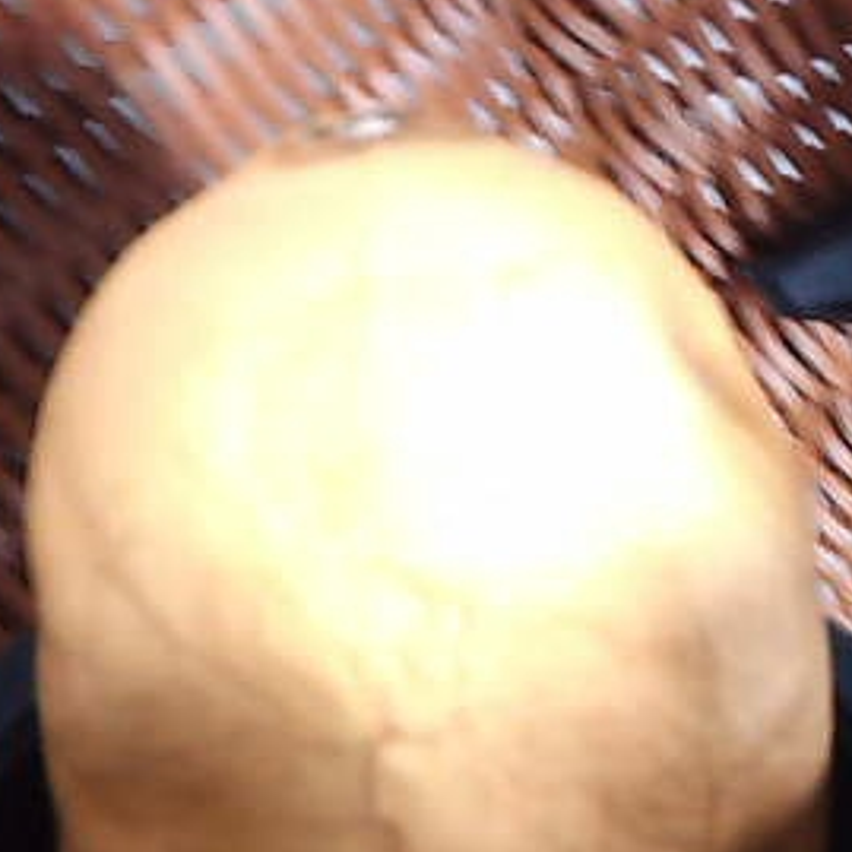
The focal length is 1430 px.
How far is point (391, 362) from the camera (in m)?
0.092
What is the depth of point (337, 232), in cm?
9.8
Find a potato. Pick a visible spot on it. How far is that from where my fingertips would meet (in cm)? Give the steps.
Where the fingertips would meet: pixel (431, 618), depth: about 13.3 cm
Potato: pixel (426, 616), depth: about 8.8 cm
Forward = object depth - fingertip depth = 8.8 - 13.3 = -4.5 cm
Right of the fingertips: about 0.0 cm
Down from the fingertips: about -0.9 cm
Straight-line distance = sqrt(forward^2 + right^2 + down^2) = sqrt((-4.5)^2 + 0.0^2 + (-0.9)^2) = 4.6 cm
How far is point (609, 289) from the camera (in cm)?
9.8
